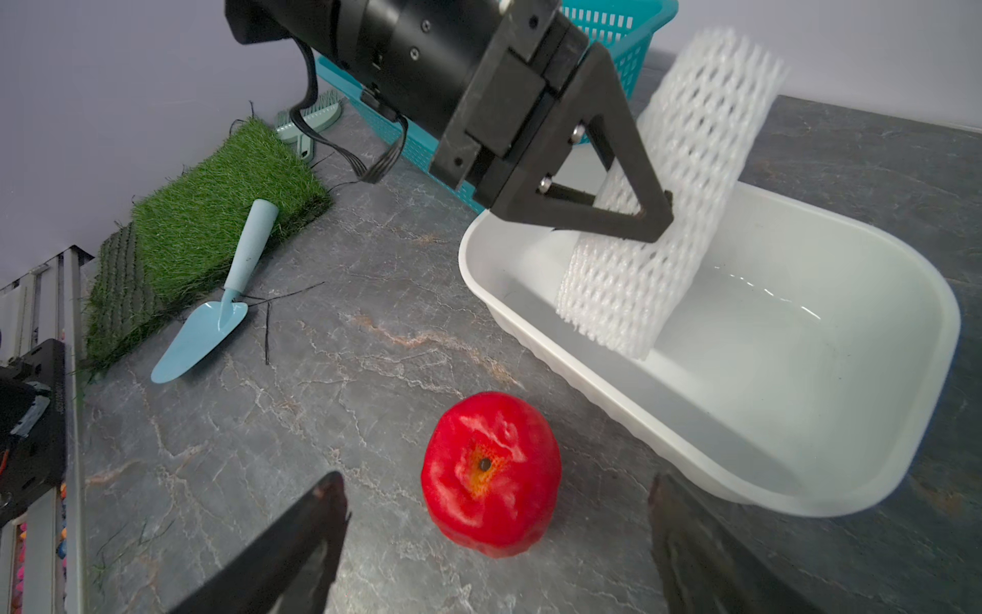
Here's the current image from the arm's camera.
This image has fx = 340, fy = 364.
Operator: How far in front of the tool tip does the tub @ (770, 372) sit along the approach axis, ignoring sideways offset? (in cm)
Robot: 11.1
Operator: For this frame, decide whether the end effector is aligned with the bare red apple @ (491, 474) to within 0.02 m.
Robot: no
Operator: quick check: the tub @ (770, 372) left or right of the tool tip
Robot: right
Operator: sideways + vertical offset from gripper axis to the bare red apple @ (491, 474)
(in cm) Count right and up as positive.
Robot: (-0.2, -4.7)
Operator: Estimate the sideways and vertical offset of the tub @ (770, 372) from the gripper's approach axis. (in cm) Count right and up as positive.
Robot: (17.0, -4.6)
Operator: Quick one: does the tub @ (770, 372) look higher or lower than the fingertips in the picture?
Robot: higher
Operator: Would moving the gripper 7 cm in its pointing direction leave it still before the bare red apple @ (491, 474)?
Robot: no
